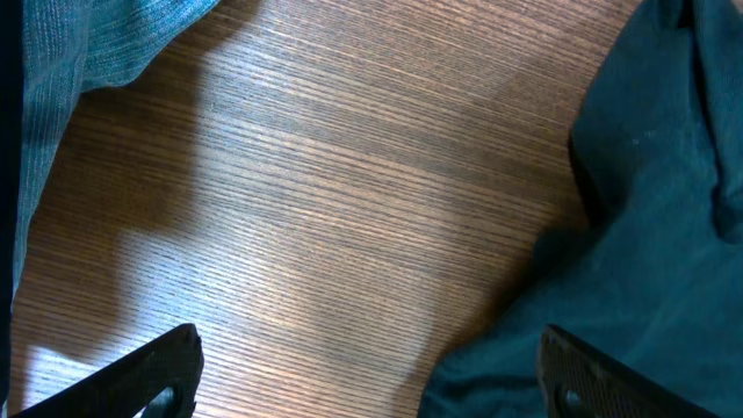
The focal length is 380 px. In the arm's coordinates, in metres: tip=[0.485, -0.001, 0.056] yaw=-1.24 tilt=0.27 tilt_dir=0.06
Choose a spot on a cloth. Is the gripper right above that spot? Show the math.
Cloth: pixel (639, 285)
Where the gripper would land: (357, 259)
Gap right in the picture ≈ 0.130 m
Gap up in the picture ≈ -0.014 m
Picture right, in the arm's axes = (cos(yaw), sin(yaw)) = (cos(-1.24), sin(-1.24)) = (0.325, -0.946)
Picture up, in the arm's axes = (-sin(yaw), cos(yaw)) = (0.946, 0.325)
Move = gap right × picture right + gap up × picture up = 0.130 × (0.325, -0.946) + (-0.014) × (0.946, 0.325) = (0.029, -0.128) m
Goal = tip + move = (0.485, -0.001) + (0.029, -0.128) = (0.514, -0.129) m
Distance to move = √(0.029² + (-0.128)²) = 0.131 m
Lined up (within 0.02 m)? 0.131 ≥ 0.02, so no
